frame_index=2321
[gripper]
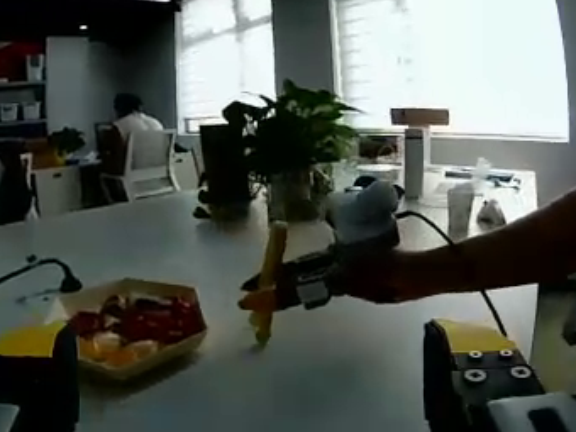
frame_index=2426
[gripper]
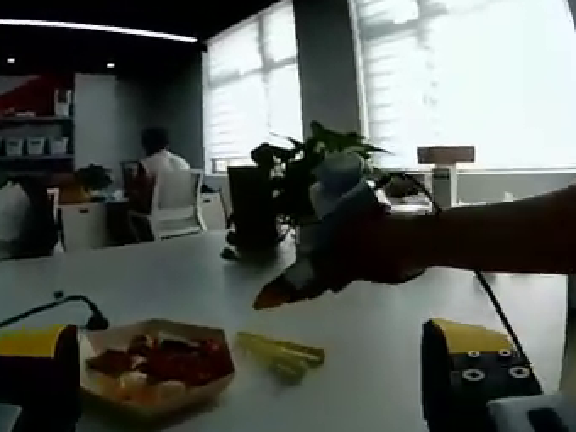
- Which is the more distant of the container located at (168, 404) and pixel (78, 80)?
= pixel (78, 80)
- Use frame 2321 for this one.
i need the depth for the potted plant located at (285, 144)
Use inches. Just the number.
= 35.1
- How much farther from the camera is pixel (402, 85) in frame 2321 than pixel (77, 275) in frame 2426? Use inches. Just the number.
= 58.5
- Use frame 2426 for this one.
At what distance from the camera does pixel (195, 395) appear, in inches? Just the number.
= 12.6
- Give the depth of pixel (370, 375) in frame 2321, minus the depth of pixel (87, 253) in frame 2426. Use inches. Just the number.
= -25.3
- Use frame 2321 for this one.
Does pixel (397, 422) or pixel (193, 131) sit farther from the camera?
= pixel (193, 131)
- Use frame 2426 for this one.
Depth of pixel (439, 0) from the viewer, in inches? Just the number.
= 77.7
